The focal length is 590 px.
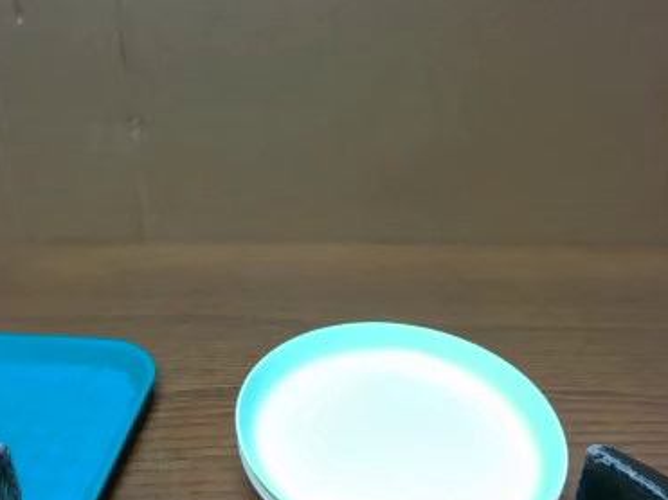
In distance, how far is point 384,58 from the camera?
57.9 centimetres

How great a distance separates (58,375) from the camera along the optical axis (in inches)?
16.11

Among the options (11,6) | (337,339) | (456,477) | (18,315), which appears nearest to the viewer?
(456,477)

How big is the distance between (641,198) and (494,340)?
0.29 metres

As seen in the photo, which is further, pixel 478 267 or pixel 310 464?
pixel 478 267

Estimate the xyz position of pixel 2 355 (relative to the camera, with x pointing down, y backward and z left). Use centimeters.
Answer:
(8.0, -42.4, 25.2)

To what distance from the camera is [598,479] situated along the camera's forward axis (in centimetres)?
9.0

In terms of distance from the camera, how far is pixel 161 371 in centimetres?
42.0

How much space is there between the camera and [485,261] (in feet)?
2.01

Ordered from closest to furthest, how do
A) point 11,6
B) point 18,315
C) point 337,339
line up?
point 337,339
point 18,315
point 11,6

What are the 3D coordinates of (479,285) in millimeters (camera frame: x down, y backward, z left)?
(34, -565, -137)

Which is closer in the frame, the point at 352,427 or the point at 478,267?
the point at 352,427

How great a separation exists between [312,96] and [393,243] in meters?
0.18

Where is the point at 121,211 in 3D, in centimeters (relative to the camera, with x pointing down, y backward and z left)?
(-4.3, -63.4, 23.6)

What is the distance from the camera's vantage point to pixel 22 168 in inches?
24.07

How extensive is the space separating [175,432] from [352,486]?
11.9 centimetres

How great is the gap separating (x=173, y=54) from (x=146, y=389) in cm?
34.7

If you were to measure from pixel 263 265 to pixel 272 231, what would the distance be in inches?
2.66

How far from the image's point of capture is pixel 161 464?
0.34 meters

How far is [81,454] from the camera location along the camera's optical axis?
0.34 metres

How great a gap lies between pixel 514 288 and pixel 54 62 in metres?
0.50

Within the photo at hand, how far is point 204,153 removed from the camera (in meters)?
0.61

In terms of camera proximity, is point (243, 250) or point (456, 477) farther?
point (243, 250)
